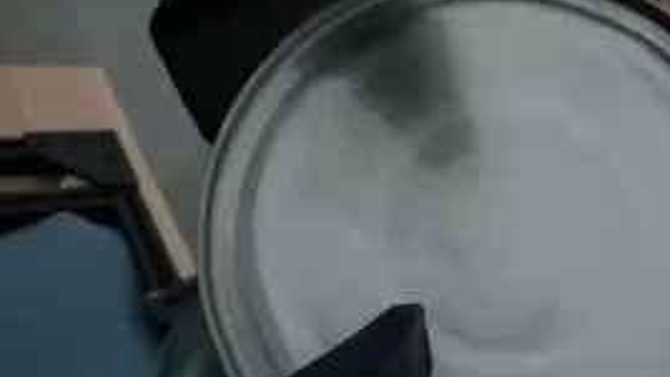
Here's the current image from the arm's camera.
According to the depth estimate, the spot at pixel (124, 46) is 226.0cm from the camera.
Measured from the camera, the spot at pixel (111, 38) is 227.4cm away.
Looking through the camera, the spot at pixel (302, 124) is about 11.9cm away.
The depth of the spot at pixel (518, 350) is 11.1cm.
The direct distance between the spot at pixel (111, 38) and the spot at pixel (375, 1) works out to 225.4cm.
